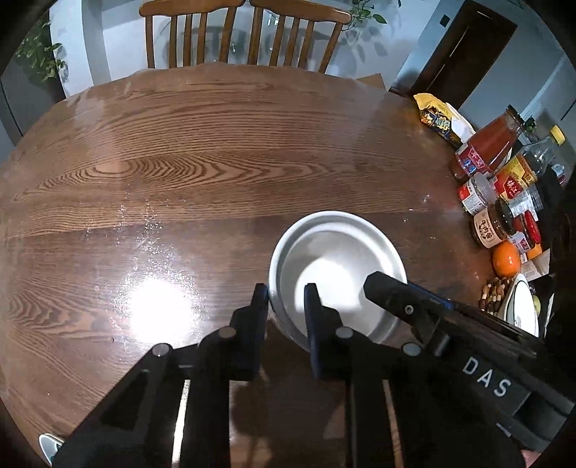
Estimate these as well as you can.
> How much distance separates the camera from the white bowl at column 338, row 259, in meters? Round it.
0.15 meters.
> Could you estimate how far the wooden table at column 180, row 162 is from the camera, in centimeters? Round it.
19 centimeters.
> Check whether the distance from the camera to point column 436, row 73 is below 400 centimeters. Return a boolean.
True
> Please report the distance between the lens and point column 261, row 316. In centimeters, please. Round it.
9 centimeters.
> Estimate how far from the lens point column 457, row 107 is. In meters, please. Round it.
1.80 meters.
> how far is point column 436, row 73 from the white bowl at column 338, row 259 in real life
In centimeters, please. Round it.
346 centimeters.
